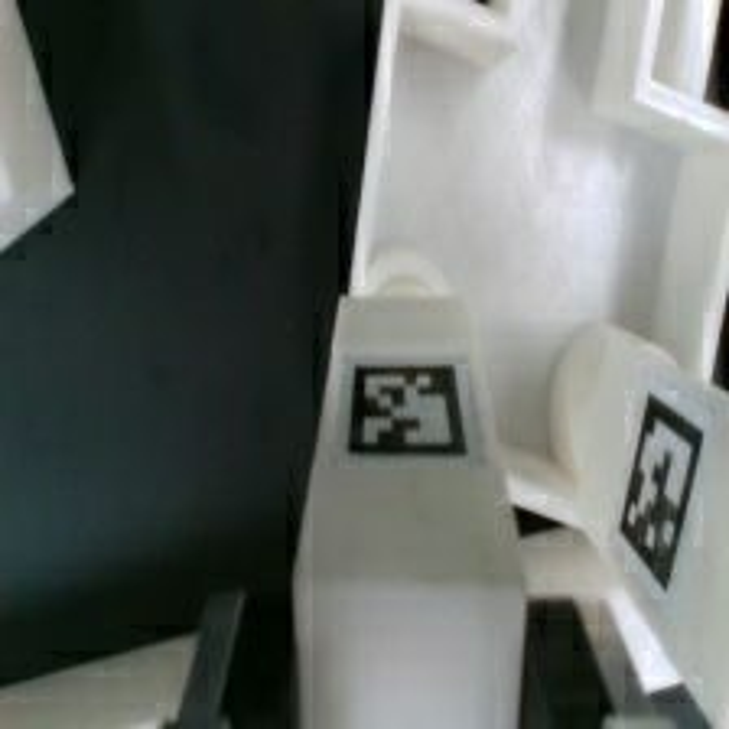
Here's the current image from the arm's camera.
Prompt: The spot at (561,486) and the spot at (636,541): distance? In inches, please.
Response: 1.4 inches

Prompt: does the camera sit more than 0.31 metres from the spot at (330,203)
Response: No

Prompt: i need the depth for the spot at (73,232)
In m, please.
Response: I'd say 0.162 metres.

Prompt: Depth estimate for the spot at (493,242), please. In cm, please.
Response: Its depth is about 16.4 centimetres.

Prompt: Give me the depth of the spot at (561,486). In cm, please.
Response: The camera is 15.1 centimetres from the spot at (561,486).

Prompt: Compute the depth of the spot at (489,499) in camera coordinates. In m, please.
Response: Estimated at 0.073 metres.

